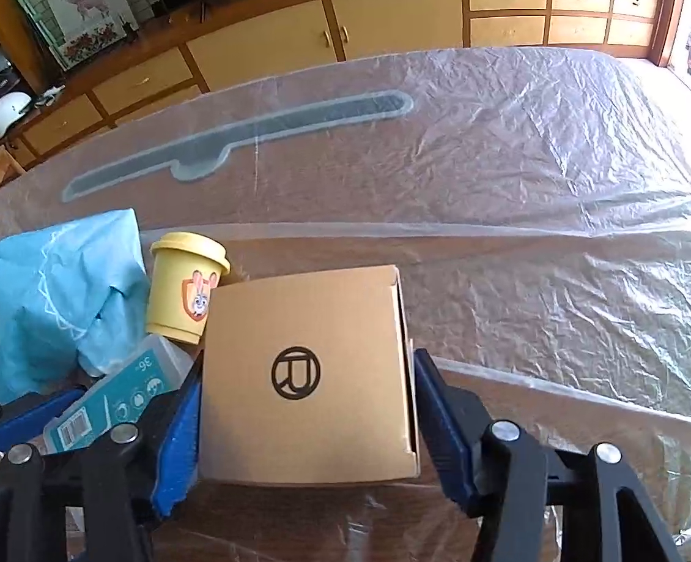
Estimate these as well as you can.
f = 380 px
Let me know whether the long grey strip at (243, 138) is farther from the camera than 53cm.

No

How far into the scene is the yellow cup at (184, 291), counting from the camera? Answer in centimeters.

14.0cm

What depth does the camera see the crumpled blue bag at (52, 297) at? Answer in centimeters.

13.0cm

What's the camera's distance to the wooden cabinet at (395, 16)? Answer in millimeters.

1218mm

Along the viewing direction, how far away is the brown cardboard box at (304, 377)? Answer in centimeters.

9.3cm

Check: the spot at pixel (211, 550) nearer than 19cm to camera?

Yes

